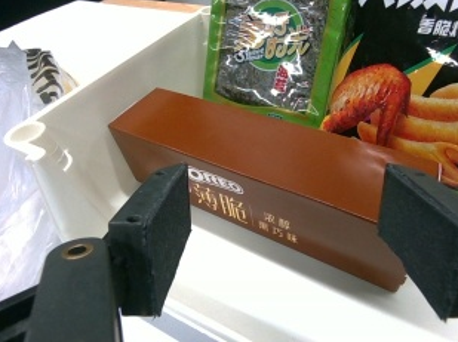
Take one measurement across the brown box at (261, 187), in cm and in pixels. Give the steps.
Real size ≈ 6.6 cm
Endpoints: (250, 228), (280, 120)
Apparent size = sqrt((280 - 250)^2 + (228 - 120)^2) = 112 px
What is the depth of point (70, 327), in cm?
4.6
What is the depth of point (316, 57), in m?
0.222
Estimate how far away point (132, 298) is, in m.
0.069
